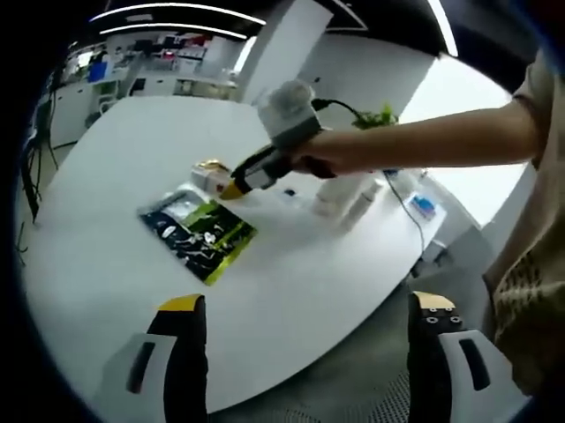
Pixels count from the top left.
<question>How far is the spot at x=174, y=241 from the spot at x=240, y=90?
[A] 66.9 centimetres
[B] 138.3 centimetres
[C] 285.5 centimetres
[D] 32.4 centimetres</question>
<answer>[C]</answer>
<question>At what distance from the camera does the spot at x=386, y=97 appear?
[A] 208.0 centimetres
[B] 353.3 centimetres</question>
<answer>[A]</answer>
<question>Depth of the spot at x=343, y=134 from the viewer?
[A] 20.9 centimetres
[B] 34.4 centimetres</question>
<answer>[A]</answer>
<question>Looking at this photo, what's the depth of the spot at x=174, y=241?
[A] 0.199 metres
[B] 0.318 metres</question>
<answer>[A]</answer>
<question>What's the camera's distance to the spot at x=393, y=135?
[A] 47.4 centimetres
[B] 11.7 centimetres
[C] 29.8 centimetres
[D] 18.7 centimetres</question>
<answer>[D]</answer>
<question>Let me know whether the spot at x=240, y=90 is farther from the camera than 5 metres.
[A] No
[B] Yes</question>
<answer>[A]</answer>
